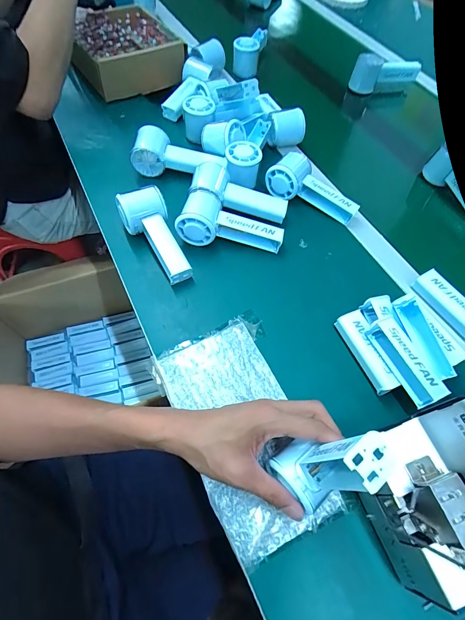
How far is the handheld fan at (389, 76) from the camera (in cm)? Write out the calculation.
Opposite edges: (352, 69), (415, 81)
Actual span ≈ 14.2 cm
Span in the image = √((415 - 352)² + (81 - 69)²) = 64 px
Focal length ≈ 320 px
Distance = focal length × actual span / span in the image = 320 × 14.2 / 64 = 71.0 cm
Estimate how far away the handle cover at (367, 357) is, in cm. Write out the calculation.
Opposite edges: (344, 314), (391, 391)
Actual span ≈ 10.8 cm
Span in the image = √((391 - 344)² + (391 - 314)²) = 90 px
Distance = focal length × actual span / span in the image = 320 × 10.8 / 90 = 38.4 cm
